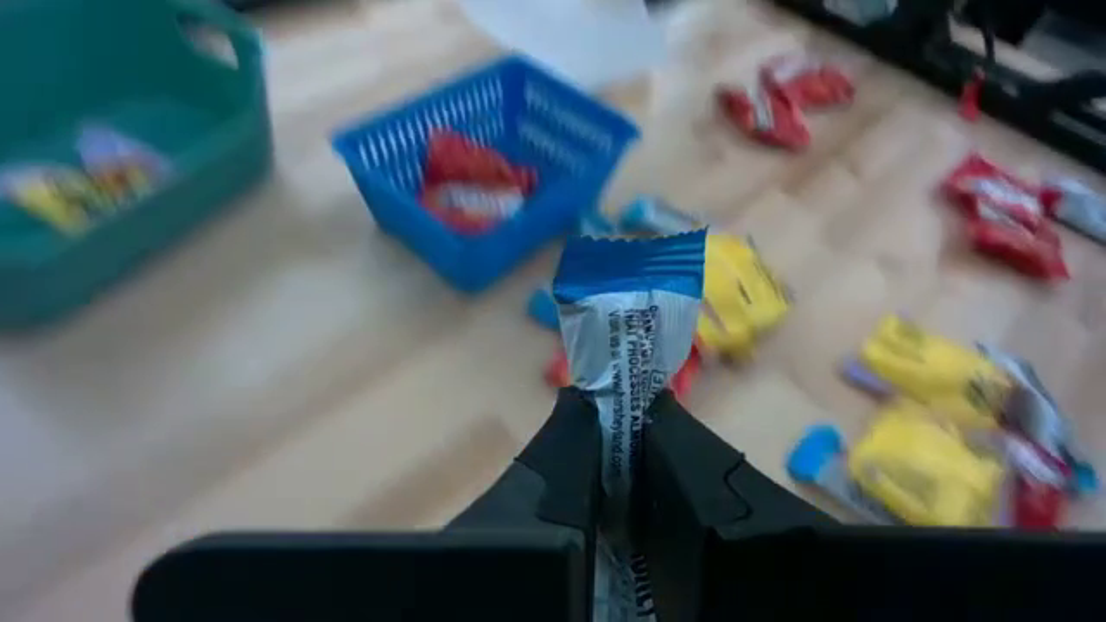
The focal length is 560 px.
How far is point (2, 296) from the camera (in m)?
0.246
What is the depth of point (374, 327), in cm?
30.1
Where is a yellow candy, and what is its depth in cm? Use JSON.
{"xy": [930, 477], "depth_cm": 25.7}
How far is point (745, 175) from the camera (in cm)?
42.5
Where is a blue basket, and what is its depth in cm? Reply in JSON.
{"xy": [508, 104], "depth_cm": 39.2}
